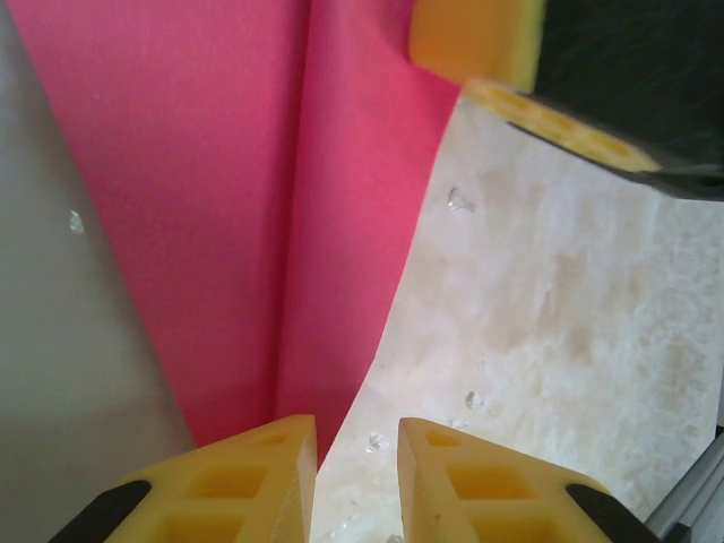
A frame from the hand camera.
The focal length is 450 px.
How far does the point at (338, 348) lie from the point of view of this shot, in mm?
Somewhere near 108 mm.

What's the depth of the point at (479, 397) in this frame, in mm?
The camera is 162 mm from the point at (479, 397).

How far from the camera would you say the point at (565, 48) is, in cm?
About 6.9 cm.

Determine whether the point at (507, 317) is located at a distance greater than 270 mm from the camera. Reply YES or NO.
NO

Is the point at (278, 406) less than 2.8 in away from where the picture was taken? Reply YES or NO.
NO

